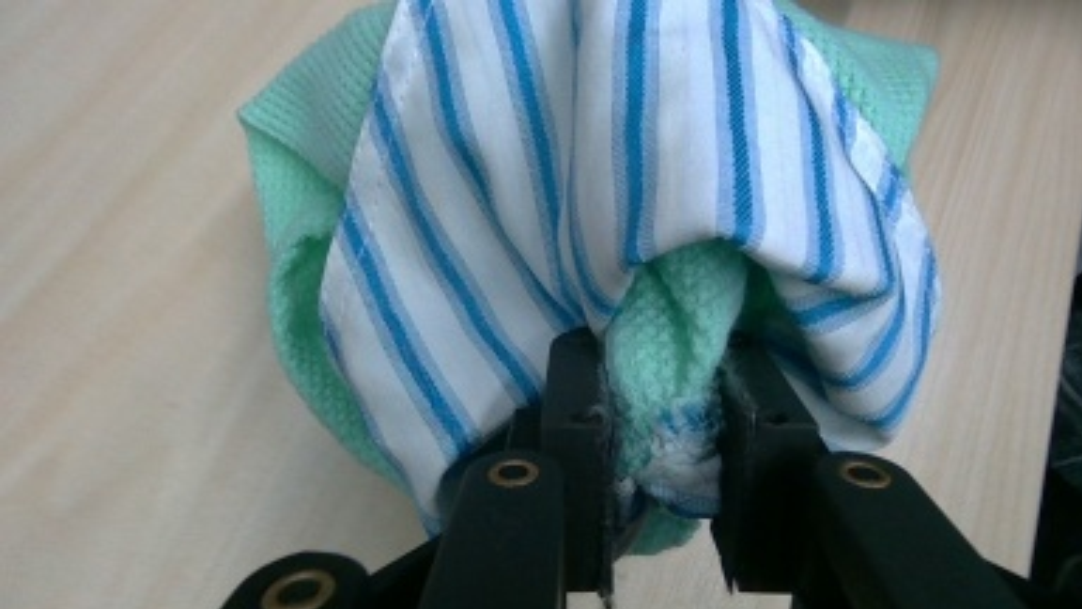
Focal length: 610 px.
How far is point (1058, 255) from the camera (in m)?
0.219
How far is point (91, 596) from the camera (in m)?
0.146
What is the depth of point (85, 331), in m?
0.163
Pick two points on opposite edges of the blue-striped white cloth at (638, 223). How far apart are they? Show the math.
True size ≈ 8.6 cm
Edges: (321, 283), (900, 174)
Size in the image = √((900 - 321)² + (283 - 174)²) = 589 px
